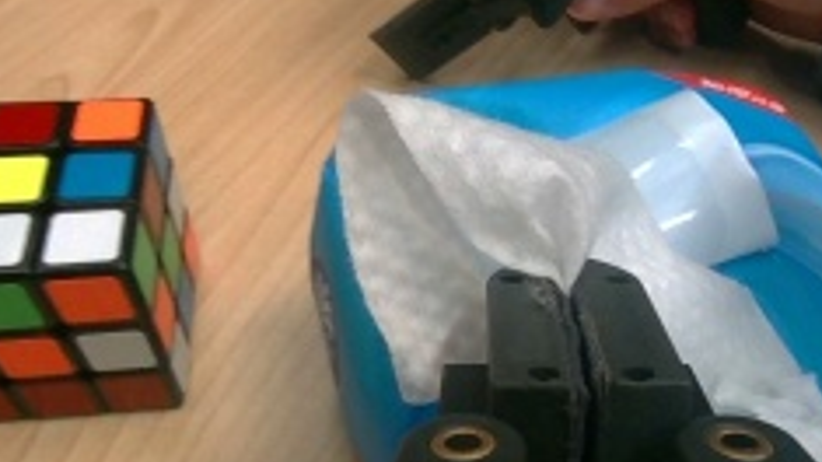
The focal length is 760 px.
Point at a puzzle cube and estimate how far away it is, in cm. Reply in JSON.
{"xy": [15, 285], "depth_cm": 15.3}
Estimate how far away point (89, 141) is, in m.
0.174
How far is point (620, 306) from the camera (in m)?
0.096
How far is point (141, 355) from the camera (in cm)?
17.7
